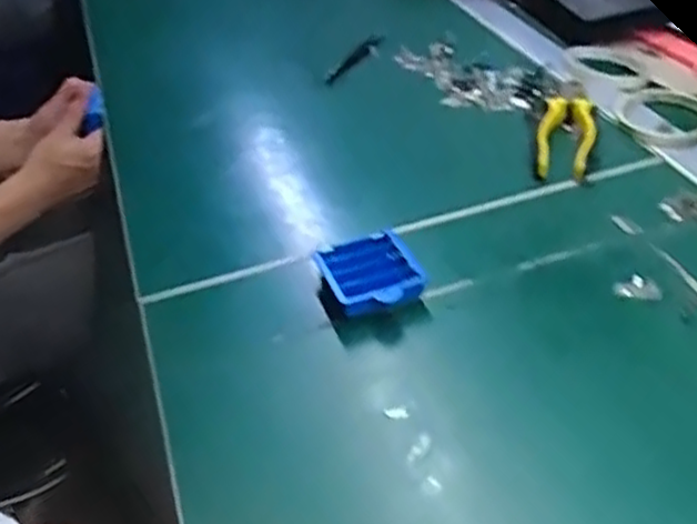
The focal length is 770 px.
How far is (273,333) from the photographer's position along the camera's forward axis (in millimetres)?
530

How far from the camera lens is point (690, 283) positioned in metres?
0.53

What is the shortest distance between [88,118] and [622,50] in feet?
1.83

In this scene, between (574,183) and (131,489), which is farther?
(131,489)

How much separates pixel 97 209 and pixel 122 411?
0.27 meters

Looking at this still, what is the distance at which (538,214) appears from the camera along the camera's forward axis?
612mm

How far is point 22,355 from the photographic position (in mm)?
849

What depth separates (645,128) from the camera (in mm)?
691

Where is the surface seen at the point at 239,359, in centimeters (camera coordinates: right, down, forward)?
(-7.5, 6.7, 52.6)

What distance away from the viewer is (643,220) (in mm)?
593

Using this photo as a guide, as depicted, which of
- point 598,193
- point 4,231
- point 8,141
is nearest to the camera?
point 598,193

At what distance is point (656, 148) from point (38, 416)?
0.73m

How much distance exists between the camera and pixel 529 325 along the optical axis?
0.52 meters

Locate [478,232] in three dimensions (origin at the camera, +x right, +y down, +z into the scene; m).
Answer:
(0.103, -0.023, 0.607)

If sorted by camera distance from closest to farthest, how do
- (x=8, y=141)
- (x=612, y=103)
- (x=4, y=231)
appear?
(x=612, y=103), (x=4, y=231), (x=8, y=141)

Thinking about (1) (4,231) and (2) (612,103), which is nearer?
(2) (612,103)

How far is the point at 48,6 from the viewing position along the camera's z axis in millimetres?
1582

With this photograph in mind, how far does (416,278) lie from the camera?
0.53 meters

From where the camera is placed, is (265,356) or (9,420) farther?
(9,420)

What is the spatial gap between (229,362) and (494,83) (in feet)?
1.37

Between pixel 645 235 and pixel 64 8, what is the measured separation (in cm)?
140.7

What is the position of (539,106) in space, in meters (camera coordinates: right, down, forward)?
(0.180, -0.147, 0.726)

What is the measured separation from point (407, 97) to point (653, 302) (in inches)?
14.06
